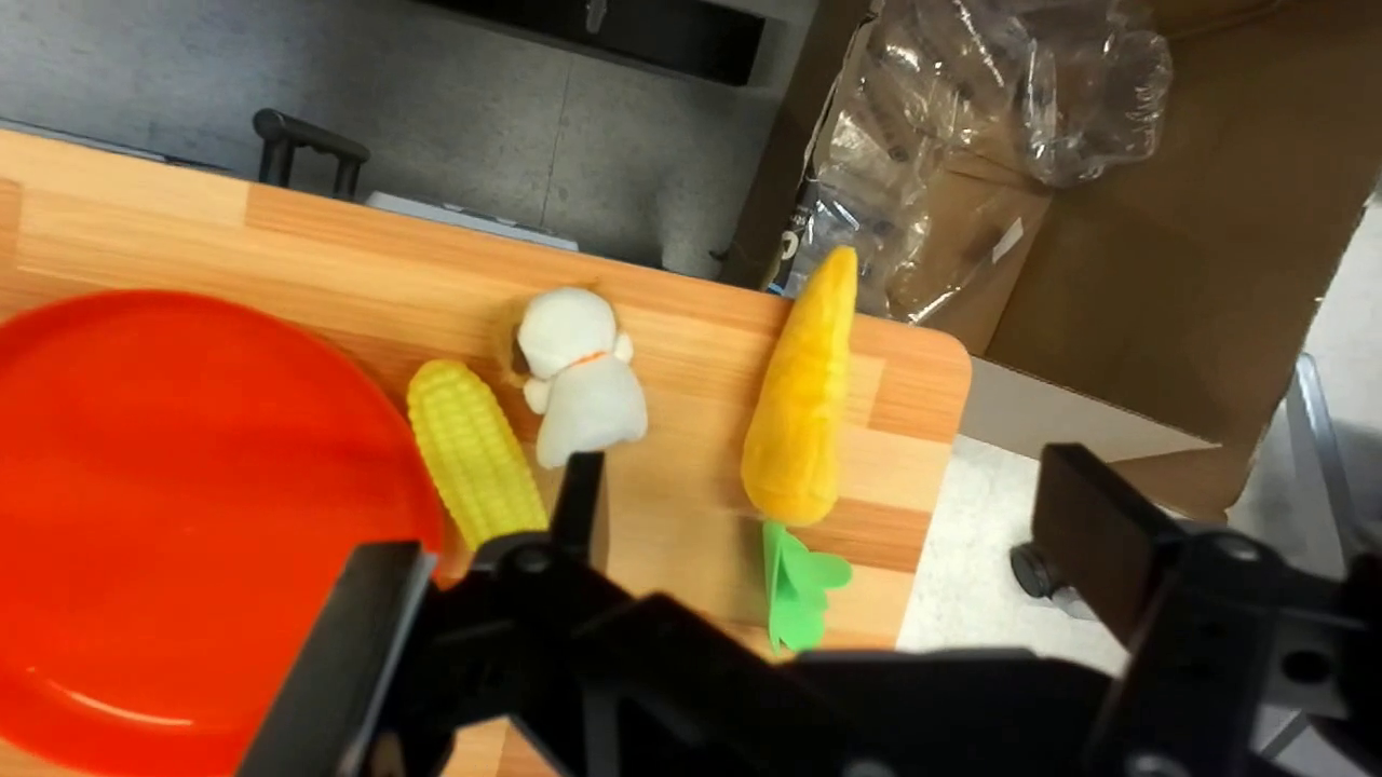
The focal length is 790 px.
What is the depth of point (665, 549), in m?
0.326
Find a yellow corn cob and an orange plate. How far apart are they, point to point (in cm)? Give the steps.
Yellow corn cob: pixel (468, 444), depth ≈ 27.8 cm
Orange plate: pixel (208, 454), depth ≈ 28.8 cm
Gap across the image ≈ 9.7 cm
Depth gap = 28.8 − 27.8 = 1.0 cm
Total distance = √(gap across the image² + depth gap²) = √(9.7² + 1.0²) = 9.8 cm
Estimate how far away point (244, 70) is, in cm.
80.0
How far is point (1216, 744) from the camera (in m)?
0.073
